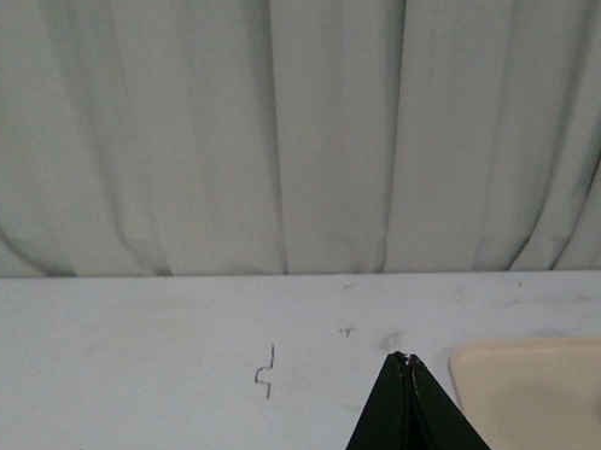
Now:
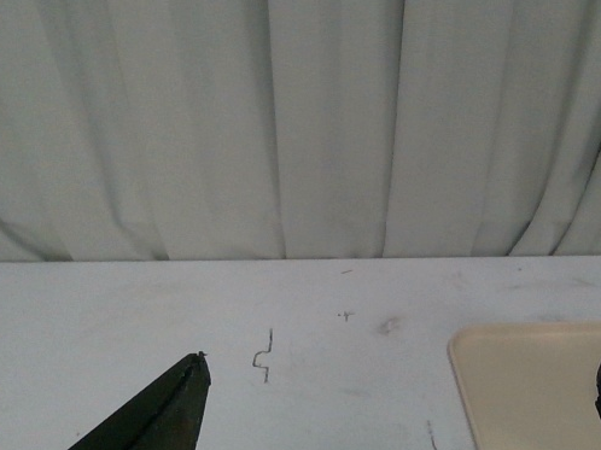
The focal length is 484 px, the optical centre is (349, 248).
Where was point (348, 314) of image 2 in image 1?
[349, 329]
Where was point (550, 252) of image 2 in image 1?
[550, 267]
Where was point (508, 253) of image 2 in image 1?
[508, 268]
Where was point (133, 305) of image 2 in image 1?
[136, 321]
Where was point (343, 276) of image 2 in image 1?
[344, 292]
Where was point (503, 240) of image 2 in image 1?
[503, 255]
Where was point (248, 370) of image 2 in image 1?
[249, 387]
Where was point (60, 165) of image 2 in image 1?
[66, 183]
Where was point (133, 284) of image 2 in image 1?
[136, 299]
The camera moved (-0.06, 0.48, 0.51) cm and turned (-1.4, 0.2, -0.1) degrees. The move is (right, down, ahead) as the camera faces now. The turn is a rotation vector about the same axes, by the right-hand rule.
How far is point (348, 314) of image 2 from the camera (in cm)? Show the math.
Match in image 1: (349, 329)
Lens distortion: small
With the camera's turn undone = (349, 329) rotated by (1.4, -0.2, 0.1) degrees = (347, 317)
Shift in y = 317 - 314 = 3 px, too small to triangulate
Depth ≈ 50.8 cm
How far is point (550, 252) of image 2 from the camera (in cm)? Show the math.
Match in image 1: (550, 267)
Lens distortion: small
With the camera's turn undone = (550, 267) rotated by (1.4, -0.2, 0.1) degrees = (548, 255)
Shift in y = 255 - 252 = 3 px, too small to triangulate
Depth ≈ 61.4 cm
